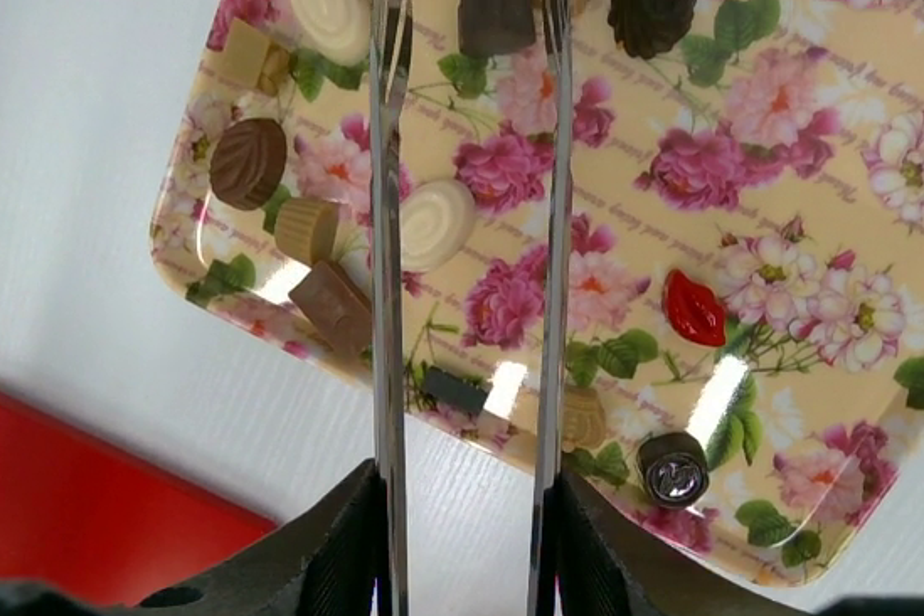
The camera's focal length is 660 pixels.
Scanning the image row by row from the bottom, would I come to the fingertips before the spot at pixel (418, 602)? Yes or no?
No.
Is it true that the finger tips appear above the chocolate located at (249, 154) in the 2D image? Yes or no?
No.
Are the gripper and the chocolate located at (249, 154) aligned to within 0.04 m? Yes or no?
no
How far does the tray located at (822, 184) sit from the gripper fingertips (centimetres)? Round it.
I estimate 18 cm.
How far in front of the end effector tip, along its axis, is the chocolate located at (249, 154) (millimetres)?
About 143 mm, forward only.
